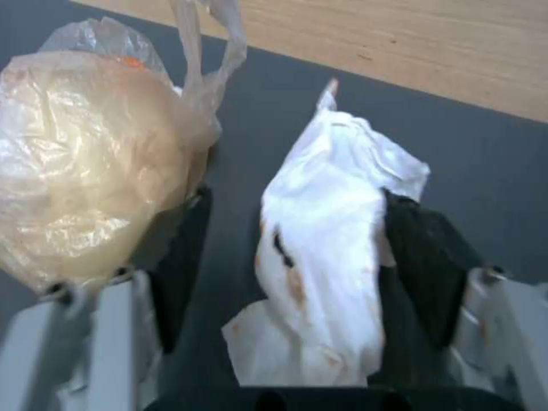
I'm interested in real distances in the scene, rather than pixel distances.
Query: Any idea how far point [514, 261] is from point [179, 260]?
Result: 14 cm.
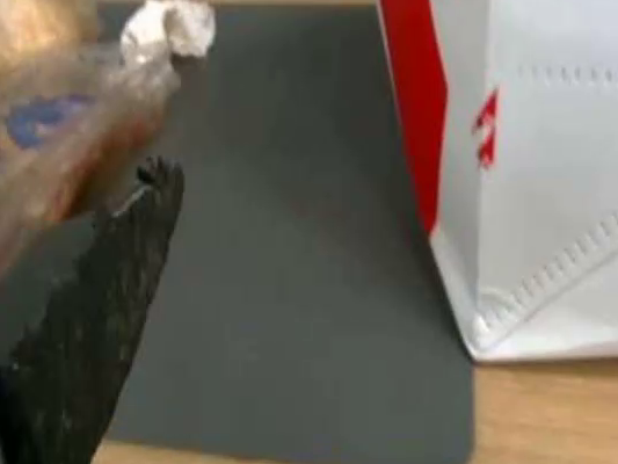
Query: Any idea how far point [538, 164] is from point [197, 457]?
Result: 15 cm.
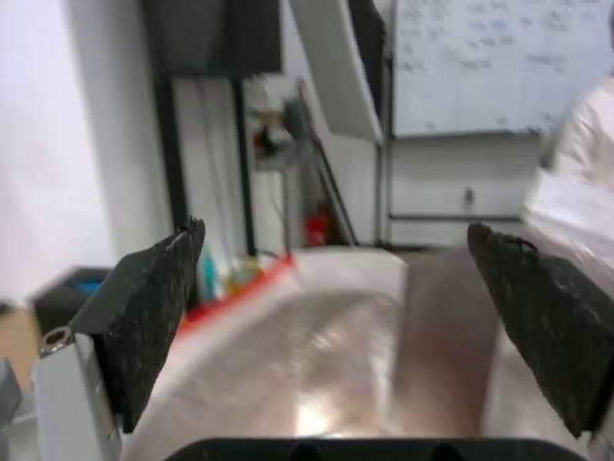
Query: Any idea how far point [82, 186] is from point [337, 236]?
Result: 226 cm.
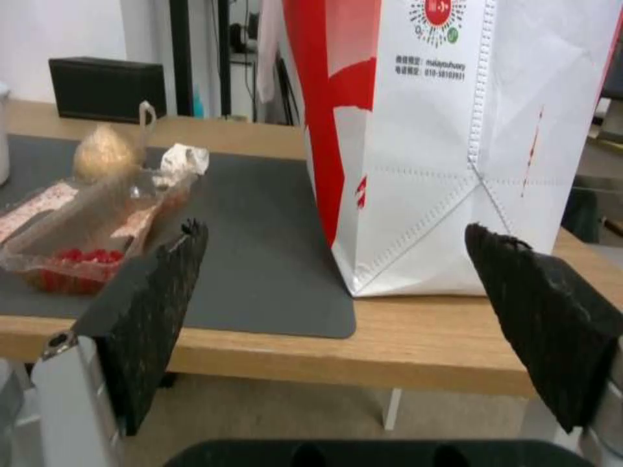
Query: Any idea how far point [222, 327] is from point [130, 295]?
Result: 19 cm.
